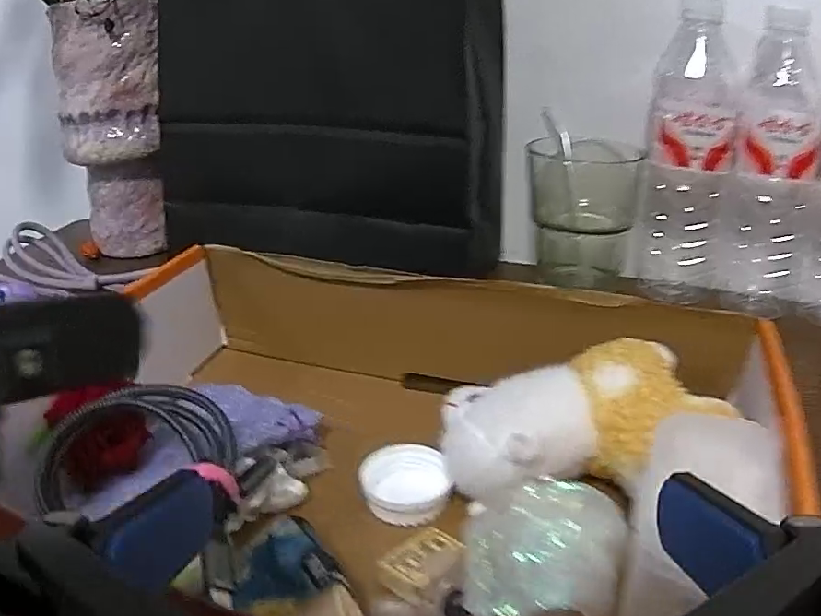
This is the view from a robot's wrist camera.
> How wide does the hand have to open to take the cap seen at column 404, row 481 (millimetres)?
about 41 millimetres
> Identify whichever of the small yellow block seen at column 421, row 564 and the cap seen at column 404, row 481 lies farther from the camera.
the cap
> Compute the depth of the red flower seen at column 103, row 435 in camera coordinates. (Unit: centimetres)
about 28.8 centimetres
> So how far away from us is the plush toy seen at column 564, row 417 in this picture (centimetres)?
about 28.8 centimetres
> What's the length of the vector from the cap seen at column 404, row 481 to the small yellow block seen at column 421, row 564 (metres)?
about 0.048 metres
